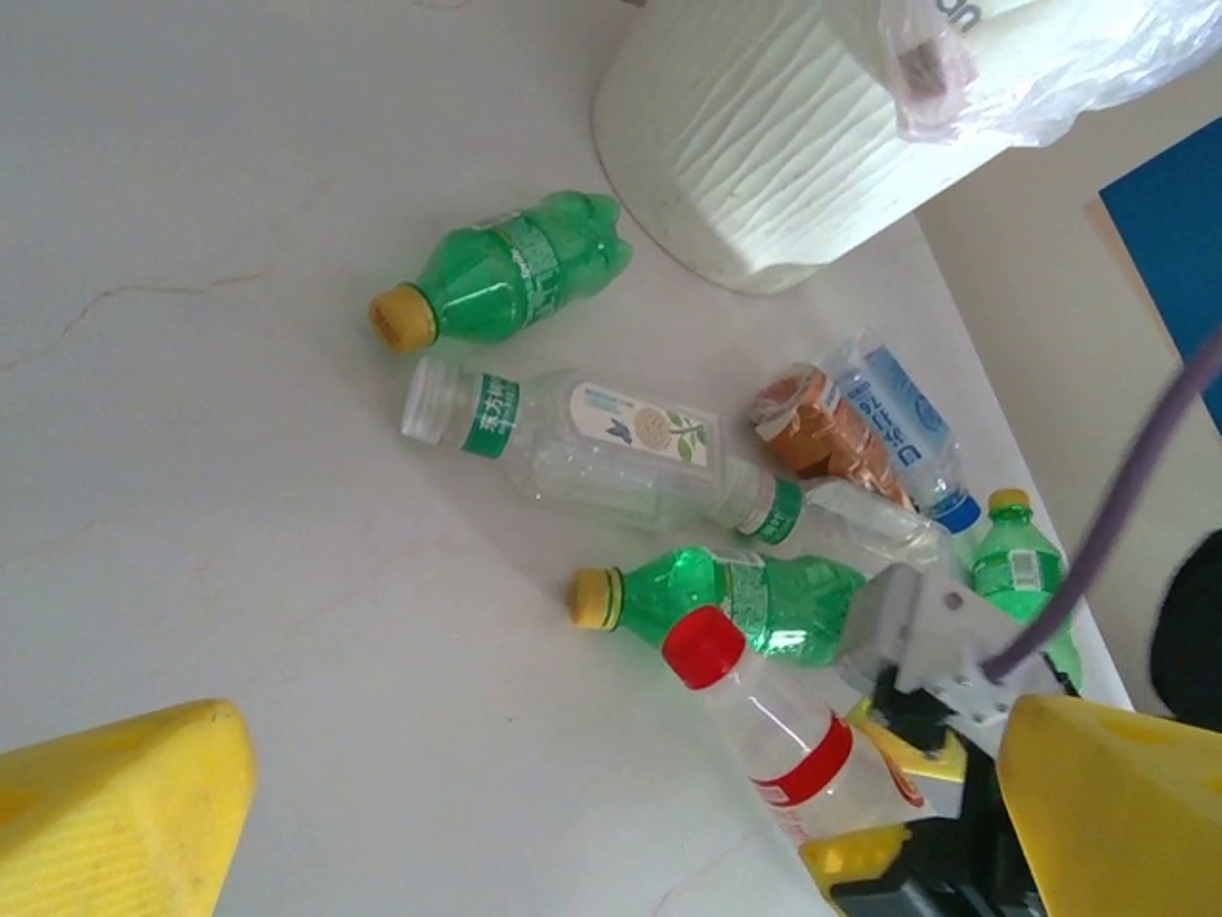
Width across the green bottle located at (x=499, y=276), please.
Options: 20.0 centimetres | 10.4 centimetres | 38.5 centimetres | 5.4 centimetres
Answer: 5.4 centimetres
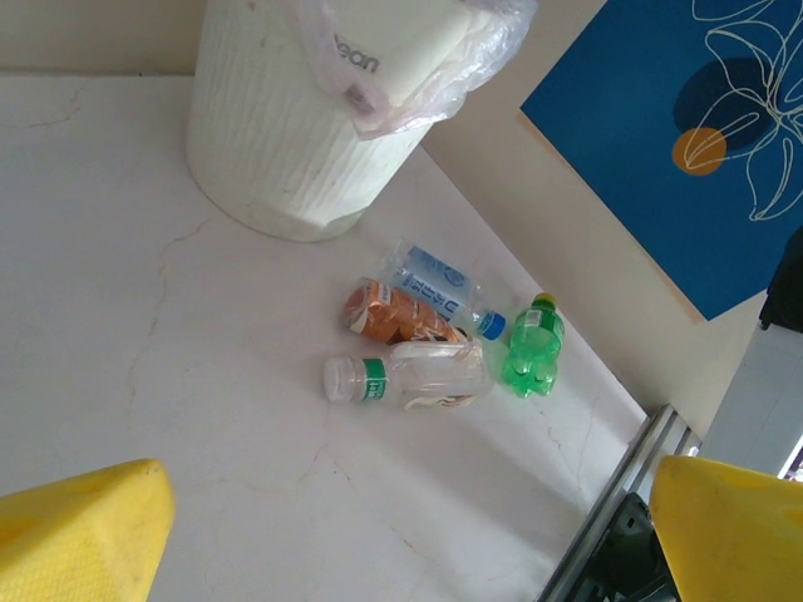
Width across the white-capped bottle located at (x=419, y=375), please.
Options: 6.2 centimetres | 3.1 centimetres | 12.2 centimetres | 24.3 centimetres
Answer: 6.2 centimetres
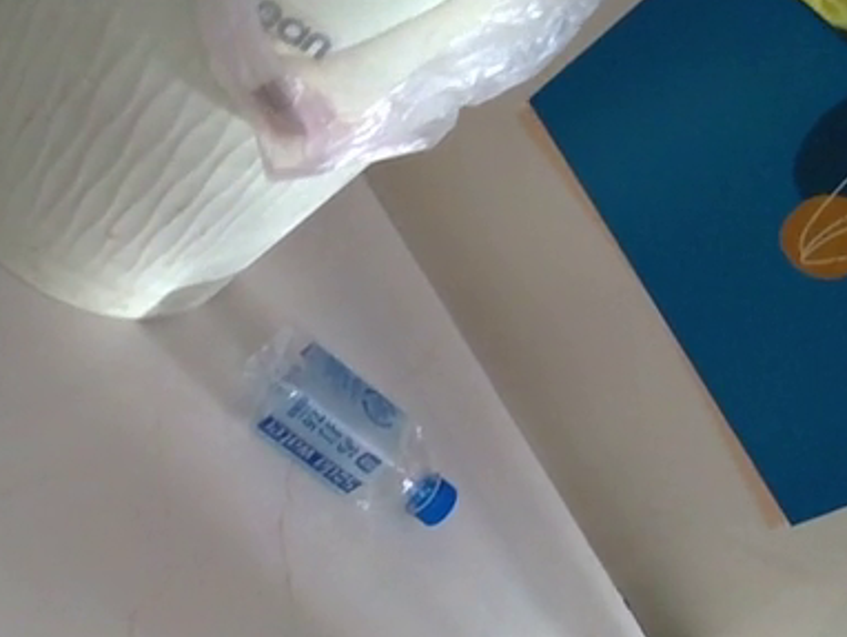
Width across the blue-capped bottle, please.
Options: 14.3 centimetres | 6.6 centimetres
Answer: 6.6 centimetres
